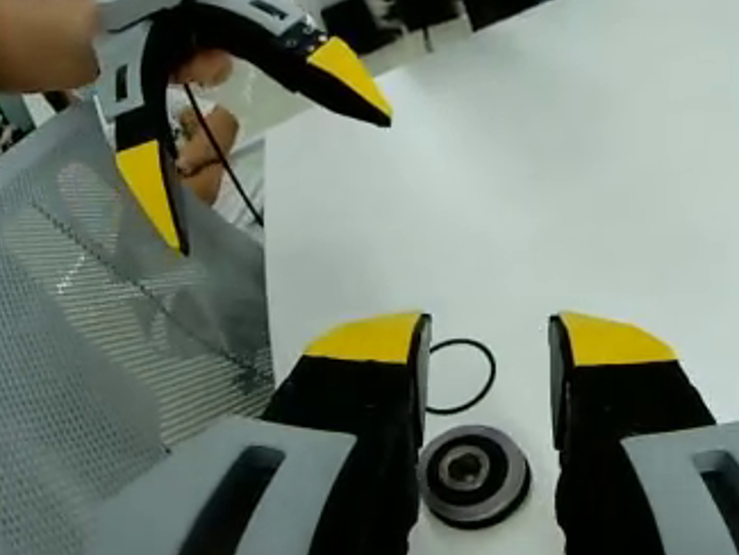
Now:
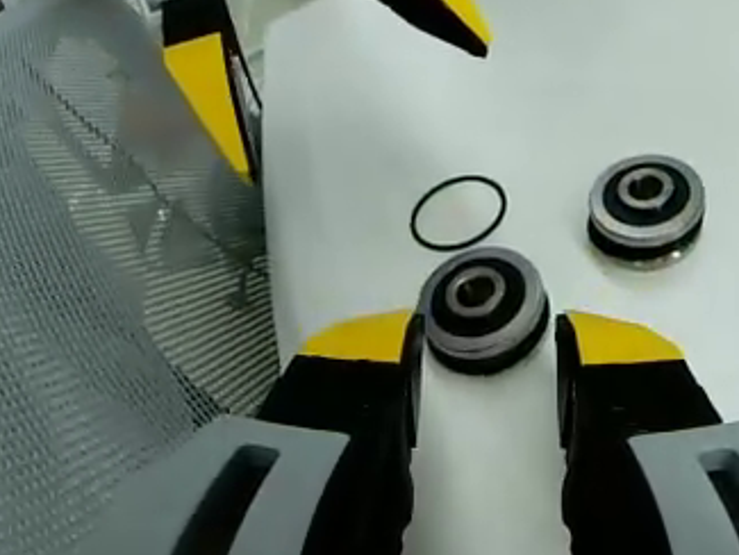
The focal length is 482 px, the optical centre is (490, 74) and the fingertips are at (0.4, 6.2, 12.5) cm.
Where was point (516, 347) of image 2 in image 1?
[500, 512]
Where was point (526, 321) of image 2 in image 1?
[510, 490]
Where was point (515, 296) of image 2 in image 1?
[498, 472]
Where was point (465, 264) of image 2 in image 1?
[456, 441]
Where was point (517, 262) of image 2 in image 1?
[503, 443]
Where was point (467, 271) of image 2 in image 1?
[457, 448]
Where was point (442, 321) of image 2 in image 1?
[436, 490]
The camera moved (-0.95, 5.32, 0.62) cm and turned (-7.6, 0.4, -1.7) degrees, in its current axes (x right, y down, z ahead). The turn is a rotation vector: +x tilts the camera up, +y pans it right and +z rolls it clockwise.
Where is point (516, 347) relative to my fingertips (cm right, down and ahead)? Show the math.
Same point in image 1: (500, 512)
Lens distortion: too large to triangulate
Depth by eye ≈ 12.8 cm
Right of the camera ≈ 0.8 cm
Down from the camera ≈ 8.2 cm
Offset = (right, down, depth) − fingertips = (0.8, 8.2, 12.8) − (0.4, 6.2, 12.5) = (0.4, 2.0, 0.3) cm
Between the fingers? no
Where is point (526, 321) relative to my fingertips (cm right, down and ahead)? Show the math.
Same point in image 1: (510, 490)
Lens distortion: too large to triangulate
Depth by eye ≈ 13.2 cm
Right of the camera ≈ 1.1 cm
Down from the camera ≈ 7.5 cm
Offset = (right, down, depth) − fingertips = (1.1, 7.5, 13.2) − (0.4, 6.2, 12.5) = (0.7, 1.3, 0.7) cm
Between the fingers? maybe
